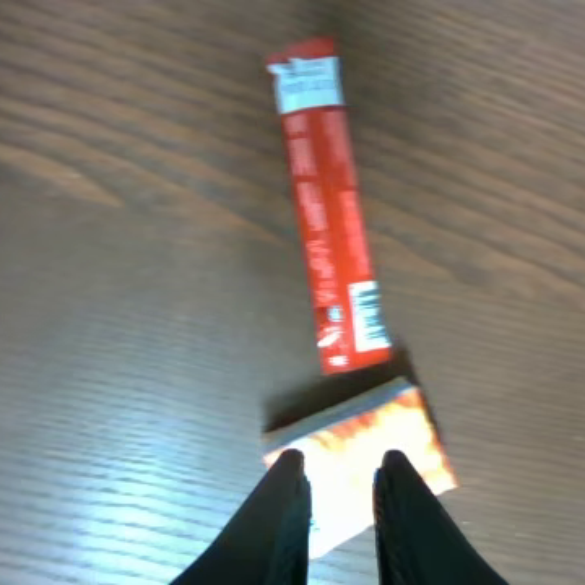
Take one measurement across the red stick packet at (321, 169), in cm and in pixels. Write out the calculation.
Real size ≈ 15.6 cm
Edges: (299, 45), (358, 368)
Size in the image = sqrt((358 - 299)^2 + (368 - 45)^2) = 328 px
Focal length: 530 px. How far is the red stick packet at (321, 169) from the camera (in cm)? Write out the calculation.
Distance from the camera = focal length * real size / size in the image = 530 * 15.6 / 328 = 25.2 cm
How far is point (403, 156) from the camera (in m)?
0.262
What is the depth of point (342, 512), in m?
0.226
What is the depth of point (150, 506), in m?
0.241
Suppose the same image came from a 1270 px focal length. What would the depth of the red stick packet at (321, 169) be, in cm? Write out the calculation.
Distance from the camera = focal length * real size / size in the image = 1270 * 15.6 / 328 = 60.4 cm
